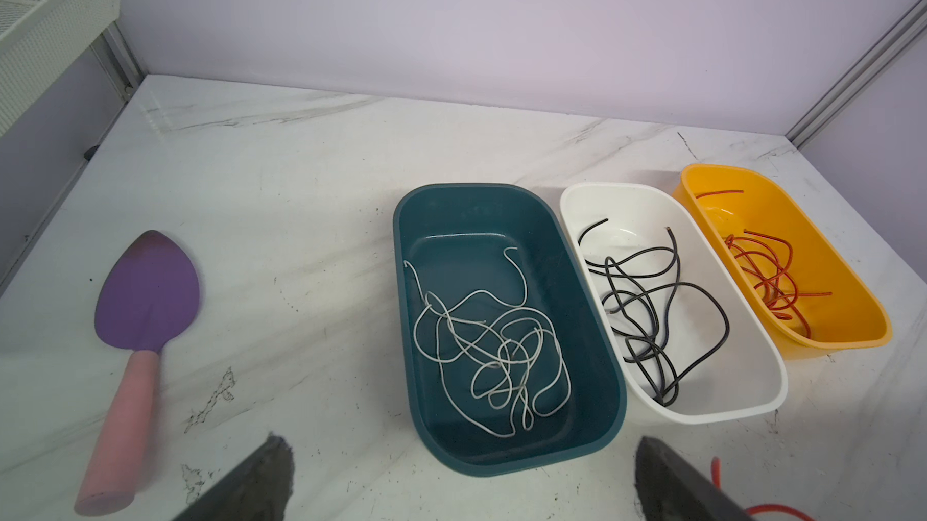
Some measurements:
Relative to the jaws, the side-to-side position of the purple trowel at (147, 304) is 26.4 centimeters left.
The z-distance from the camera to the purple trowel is 28.8 centimeters.
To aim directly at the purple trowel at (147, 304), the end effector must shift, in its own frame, down.
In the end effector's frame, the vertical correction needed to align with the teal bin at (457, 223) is 4.7 centimeters down.
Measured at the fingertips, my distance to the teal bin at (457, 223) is 30.2 centimeters.
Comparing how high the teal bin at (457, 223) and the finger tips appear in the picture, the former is higher.
